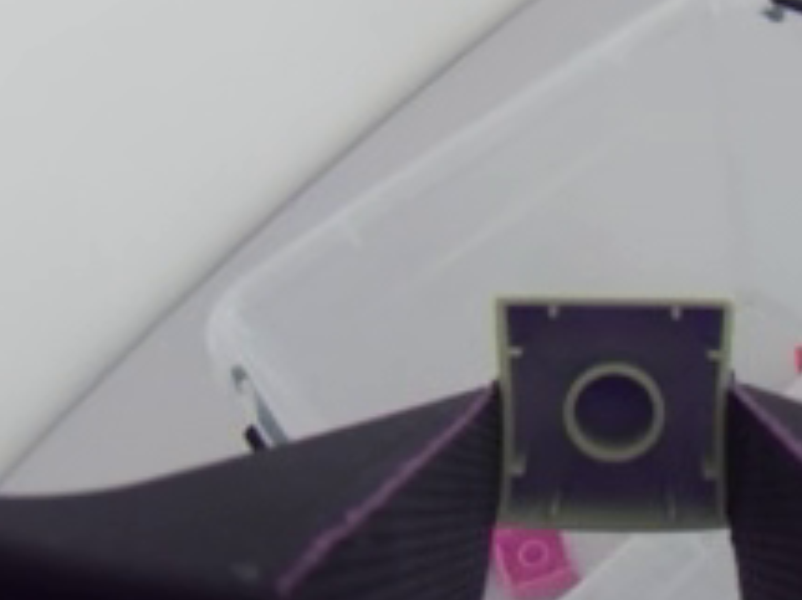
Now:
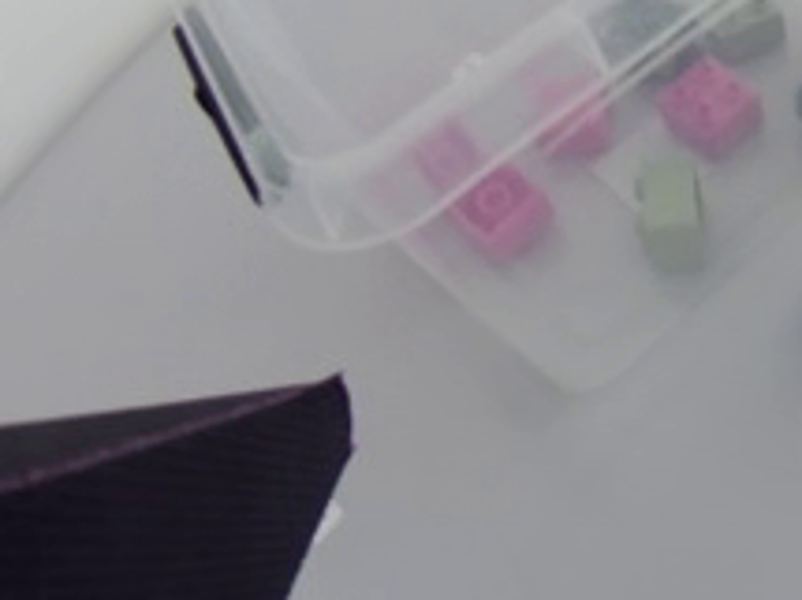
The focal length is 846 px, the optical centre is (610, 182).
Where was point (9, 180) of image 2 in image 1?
[0, 466]
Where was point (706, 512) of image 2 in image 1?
out of view
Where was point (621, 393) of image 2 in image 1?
out of view
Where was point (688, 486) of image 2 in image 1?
out of view
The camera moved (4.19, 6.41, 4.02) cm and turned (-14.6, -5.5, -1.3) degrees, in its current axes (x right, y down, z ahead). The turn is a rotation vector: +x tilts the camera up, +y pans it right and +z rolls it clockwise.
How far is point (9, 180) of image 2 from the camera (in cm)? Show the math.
In image 1: (0, 466)
Lens distortion: too large to triangulate
Depth: about 49.1 cm
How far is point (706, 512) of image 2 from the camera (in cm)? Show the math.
In image 1: out of view, so can't triangulate
Depth: about 27.3 cm
